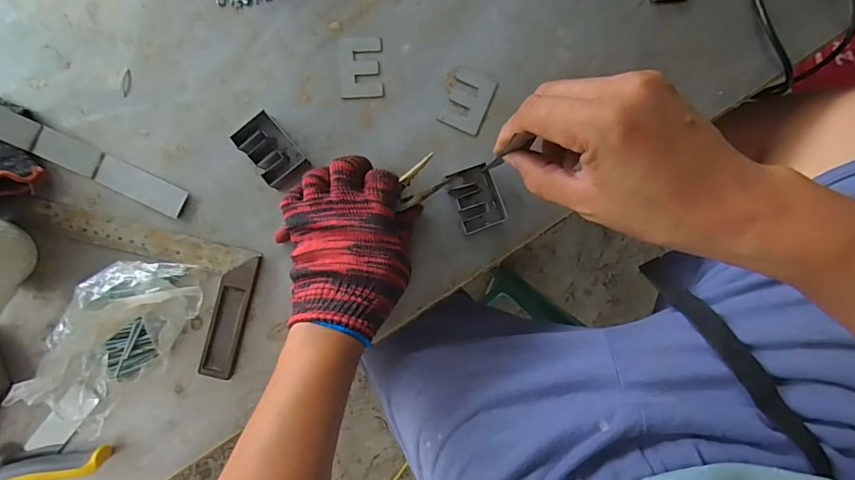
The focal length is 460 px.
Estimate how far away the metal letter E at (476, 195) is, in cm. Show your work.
Edges: (463, 169), (487, 228)
Physical size: about 5.8 cm
Apparent size = sqrt((487 - 463)^2 + (228 - 169)^2) = 64 px
Depth = focal length * physical size / apparent size = 460 * 5.8 / 64 = 41.7 cm
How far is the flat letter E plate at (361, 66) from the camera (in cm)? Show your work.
Edges: (361, 37), (361, 98)
Physical size: about 5.5 cm
Apparent size = 98 - 37 = 61 px
Depth = focal length * physical size / apparent size = 460 * 5.5 / 61 = 41.5 cm
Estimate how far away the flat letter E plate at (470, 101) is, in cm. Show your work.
Edges: (476, 71), (453, 128)
Physical size: about 5.6 cm
Apparent size = sqrt((476 - 453)^2 + (128 - 71)^2) = 61 px
Depth = focal length * physical size / apparent size = 460 * 5.6 / 61 = 42.2 cm
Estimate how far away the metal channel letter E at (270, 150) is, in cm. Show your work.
Edges: (246, 123), (295, 181)
Physical size: about 6.6 cm
Apparent size = sqrt((295 - 246)^2 + (181 - 123)^2) = 76 px
Depth = focal length * physical size / apparent size = 460 * 6.6 / 76 = 39.9 cm
